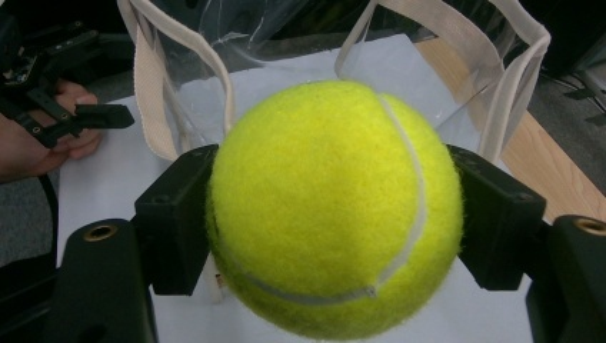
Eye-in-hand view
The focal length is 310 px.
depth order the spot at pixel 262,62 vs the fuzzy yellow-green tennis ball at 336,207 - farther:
The spot at pixel 262,62.
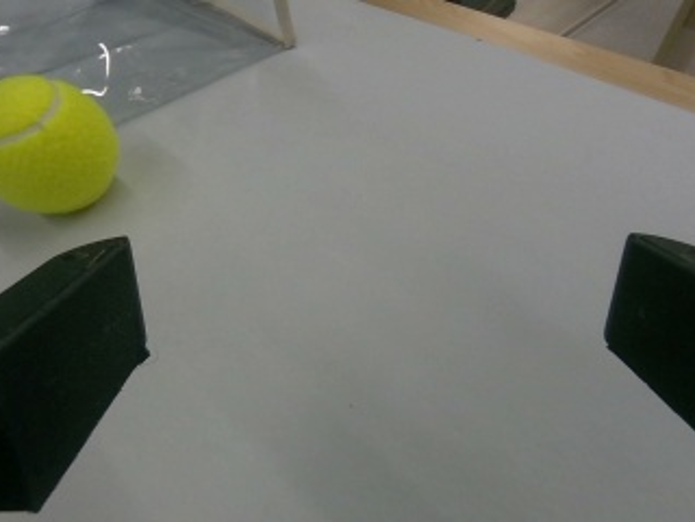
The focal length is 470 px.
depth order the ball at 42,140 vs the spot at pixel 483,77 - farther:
The spot at pixel 483,77.
